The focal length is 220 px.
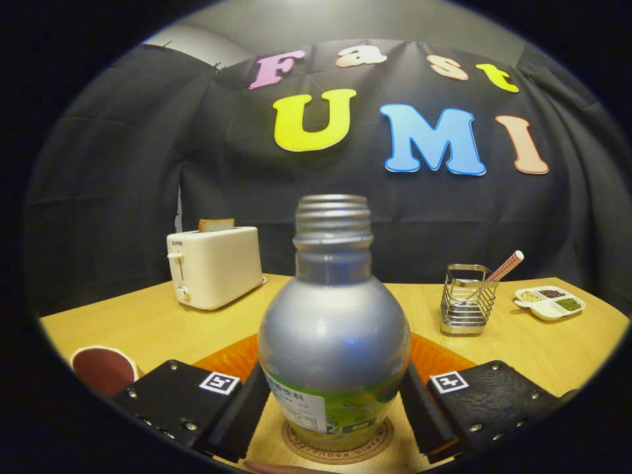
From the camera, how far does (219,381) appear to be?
0.063 meters

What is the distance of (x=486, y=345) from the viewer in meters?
0.181

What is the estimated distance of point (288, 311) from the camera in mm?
77

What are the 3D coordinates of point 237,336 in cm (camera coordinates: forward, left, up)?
(27.2, 11.8, -16.4)

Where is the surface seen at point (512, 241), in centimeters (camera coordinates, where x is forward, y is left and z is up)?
(47.4, -62.1, -0.7)

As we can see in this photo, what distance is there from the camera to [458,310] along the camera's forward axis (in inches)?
9.65

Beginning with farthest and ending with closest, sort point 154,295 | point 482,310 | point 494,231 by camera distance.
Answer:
point 494,231, point 154,295, point 482,310

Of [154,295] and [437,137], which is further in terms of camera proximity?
[437,137]

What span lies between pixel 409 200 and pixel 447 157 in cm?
21.4

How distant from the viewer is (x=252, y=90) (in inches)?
30.14

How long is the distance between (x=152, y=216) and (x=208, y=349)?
89.0cm

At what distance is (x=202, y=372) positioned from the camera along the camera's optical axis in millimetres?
67

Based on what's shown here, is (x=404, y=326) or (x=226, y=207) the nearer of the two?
(x=404, y=326)

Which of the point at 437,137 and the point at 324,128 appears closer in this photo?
the point at 437,137

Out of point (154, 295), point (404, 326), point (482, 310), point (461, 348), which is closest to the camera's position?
point (404, 326)

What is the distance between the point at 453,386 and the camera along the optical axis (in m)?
0.051

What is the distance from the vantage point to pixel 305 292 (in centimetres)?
7.9

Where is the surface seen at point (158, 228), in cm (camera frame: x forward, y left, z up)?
(83.3, 75.3, 5.4)

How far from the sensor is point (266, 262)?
0.748 meters

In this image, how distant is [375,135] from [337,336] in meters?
0.706

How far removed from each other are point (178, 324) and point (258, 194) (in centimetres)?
58.1

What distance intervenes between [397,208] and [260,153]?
54.6 cm

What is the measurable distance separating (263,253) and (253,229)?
260mm
